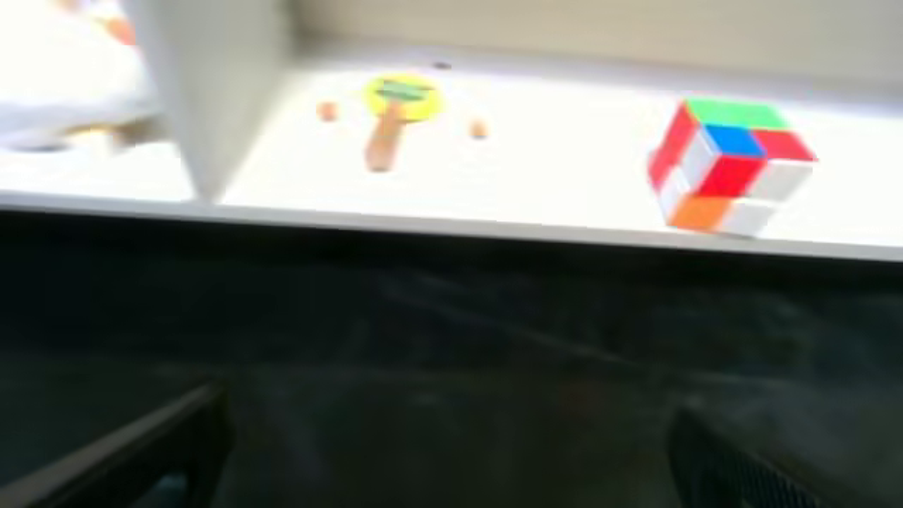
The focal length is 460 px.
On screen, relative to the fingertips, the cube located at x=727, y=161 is higher.
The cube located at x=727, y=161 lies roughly 18.8 centimetres from the fingertips.
